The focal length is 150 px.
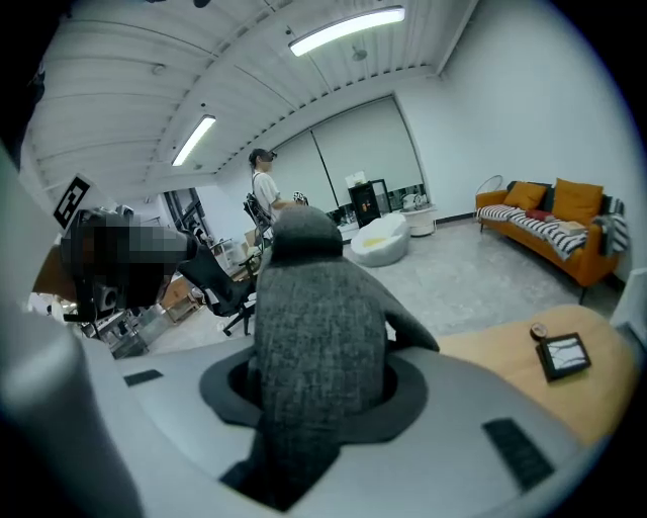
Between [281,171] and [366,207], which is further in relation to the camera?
[281,171]

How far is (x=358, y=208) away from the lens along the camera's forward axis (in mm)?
2383

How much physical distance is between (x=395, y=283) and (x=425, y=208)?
4.682ft

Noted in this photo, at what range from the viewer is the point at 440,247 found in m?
1.572

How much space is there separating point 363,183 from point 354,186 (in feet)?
0.498

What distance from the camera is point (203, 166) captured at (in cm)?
262.4

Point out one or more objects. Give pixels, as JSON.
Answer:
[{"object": "wide grey fabric strap", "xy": [318, 335]}]

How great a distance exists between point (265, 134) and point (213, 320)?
351.8 centimetres

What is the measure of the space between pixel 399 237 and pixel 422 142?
5.924 ft

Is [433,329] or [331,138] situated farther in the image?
[331,138]

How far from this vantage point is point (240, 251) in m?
4.068

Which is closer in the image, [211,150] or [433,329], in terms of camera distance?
[433,329]

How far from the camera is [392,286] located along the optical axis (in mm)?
1310

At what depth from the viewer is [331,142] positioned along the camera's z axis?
2433 mm

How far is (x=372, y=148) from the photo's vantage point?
2.257 metres

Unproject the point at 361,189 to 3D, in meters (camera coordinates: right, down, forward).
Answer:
(0.691, -1.094, 2.252)

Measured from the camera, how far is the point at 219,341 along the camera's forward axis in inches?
52.57

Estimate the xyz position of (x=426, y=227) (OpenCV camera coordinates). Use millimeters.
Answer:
(1612, -470, 1974)
